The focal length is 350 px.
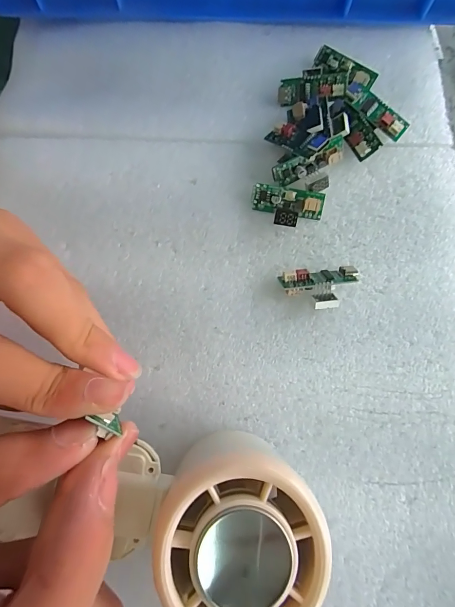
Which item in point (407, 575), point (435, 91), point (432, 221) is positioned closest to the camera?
point (407, 575)

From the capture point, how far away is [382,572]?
0.510ft

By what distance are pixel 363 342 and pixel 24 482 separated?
0.495ft

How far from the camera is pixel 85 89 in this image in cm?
21.4

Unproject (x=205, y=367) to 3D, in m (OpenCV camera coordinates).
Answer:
(-0.011, 0.031, 0.168)

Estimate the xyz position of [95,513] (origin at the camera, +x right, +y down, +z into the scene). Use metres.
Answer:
(-0.031, 0.049, 0.080)

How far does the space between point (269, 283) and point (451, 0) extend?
0.222 m

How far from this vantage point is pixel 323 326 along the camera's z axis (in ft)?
0.574

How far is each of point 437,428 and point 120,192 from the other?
203 mm

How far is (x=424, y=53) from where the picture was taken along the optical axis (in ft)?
0.728

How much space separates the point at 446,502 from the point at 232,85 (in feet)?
0.827

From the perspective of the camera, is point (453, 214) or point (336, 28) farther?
point (336, 28)

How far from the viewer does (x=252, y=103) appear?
208mm

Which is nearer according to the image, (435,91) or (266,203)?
(266,203)

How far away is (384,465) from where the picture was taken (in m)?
0.163

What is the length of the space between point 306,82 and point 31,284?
0.192 metres

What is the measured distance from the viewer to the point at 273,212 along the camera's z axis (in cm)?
18.9

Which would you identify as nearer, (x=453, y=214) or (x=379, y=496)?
(x=379, y=496)

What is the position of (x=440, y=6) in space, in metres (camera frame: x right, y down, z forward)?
(0.138, -0.192, 0.224)

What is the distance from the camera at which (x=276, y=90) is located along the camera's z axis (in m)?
0.209

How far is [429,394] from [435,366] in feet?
0.048

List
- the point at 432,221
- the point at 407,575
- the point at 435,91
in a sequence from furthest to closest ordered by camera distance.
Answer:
the point at 435,91, the point at 432,221, the point at 407,575

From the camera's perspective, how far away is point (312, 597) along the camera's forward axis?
10.4cm
